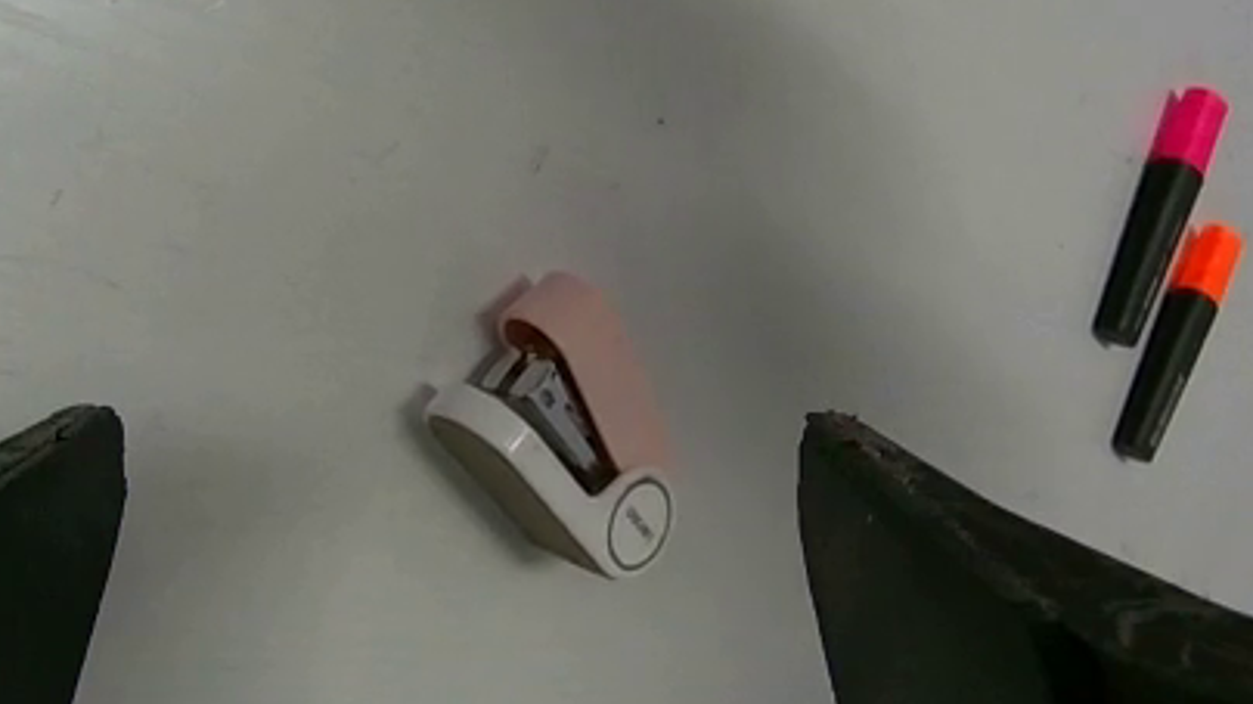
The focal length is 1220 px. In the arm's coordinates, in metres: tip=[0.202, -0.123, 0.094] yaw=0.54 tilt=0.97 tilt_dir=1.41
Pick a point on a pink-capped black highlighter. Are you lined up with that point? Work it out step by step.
Pink-capped black highlighter: pixel (1192, 119)
Where the gripper would land if lowered vertically: (134, 325)
Gap right in the image ≈ 0.431 m
Gap up in the image ≈ 0.019 m
Image right, in the arm's axes = (cos(yaw), sin(yaw)) = (cos(0.54), sin(0.54)) = (0.858, 0.514)
Image up, in the arm's axes = (-sin(yaw), cos(yaw)) = (-0.514, 0.858)
Move = gap right × image right + gap up × image up = 0.431 × (0.858, 0.514) + 0.019 × (-0.514, 0.858) = (0.360, 0.238) m
Target = tip + move = (0.202, -0.123) + (0.360, 0.238) = (0.562, 0.115) m
Distance to move = √(0.360² + 0.238²) = 0.432 m
Lined up (within 0.02 m)? 0.432 ≥ 0.02, so no
